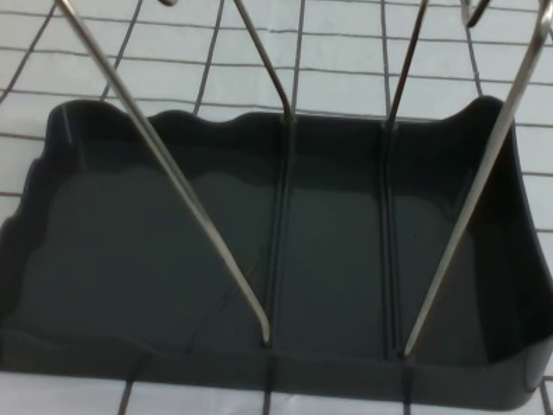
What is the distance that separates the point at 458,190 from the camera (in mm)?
398

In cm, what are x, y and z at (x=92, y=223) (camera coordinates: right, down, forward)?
(-8.1, 0.7, 37.1)

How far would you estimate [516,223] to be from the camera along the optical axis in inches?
13.71

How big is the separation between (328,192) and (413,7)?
0.193m

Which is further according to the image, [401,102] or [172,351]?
[401,102]

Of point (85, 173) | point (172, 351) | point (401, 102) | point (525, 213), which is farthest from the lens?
point (401, 102)

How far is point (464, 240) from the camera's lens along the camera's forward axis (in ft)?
1.222

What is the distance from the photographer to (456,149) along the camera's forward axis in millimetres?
402

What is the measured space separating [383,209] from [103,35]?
0.690 feet

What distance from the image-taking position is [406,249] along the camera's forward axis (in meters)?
0.370

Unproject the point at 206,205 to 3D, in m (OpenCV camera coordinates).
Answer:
(-0.032, -0.001, 0.384)

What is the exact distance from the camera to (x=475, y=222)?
0.378m

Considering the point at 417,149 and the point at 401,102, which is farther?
the point at 401,102

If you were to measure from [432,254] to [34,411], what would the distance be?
0.176 metres

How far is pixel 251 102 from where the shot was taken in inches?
17.78

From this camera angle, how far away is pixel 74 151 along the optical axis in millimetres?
400

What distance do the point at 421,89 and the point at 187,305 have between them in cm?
20.1

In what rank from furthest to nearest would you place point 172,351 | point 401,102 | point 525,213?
point 401,102 > point 525,213 > point 172,351

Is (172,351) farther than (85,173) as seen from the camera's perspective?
No

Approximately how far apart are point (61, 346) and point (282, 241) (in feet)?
0.367

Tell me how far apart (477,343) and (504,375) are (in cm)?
3.9

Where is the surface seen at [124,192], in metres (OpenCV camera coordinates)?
(-0.070, -0.007, 0.387)

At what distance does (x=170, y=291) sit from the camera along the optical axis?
1.131 ft
